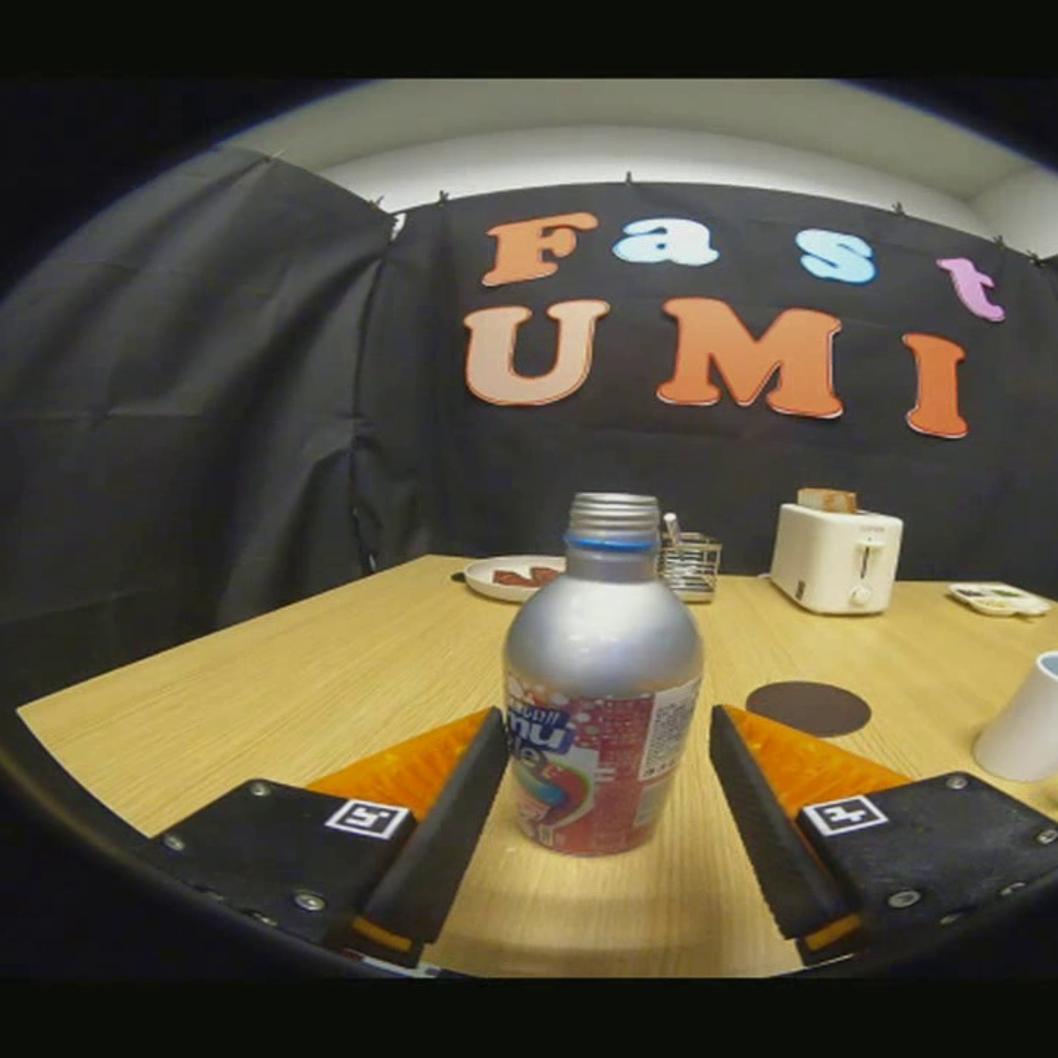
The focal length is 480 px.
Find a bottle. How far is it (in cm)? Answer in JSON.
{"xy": [604, 656], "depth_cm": 14.4}
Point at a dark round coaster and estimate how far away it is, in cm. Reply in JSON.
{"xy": [813, 707], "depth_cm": 33.8}
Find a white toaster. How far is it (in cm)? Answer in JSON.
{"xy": [839, 548], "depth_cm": 56.2}
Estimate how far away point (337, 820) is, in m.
0.070
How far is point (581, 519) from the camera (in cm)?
15.4
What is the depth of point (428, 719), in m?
0.315
